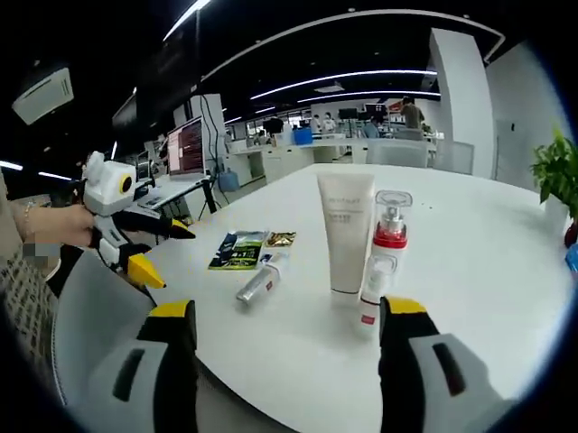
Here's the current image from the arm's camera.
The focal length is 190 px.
**how far away is point (392, 198) from the camera in this shot
(in centimeters)**
16.9 cm

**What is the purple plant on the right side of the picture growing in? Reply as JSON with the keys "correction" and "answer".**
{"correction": "The plant is green, not purple.", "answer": "a white pot"}

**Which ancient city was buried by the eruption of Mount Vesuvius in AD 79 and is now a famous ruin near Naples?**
It was Pompeii.

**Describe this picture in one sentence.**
A gripper with yellow-tipped fingers faces a white table holding a few cosmetic-style bottles, a tube and small packets, with another gripper at the left and an open office behind.

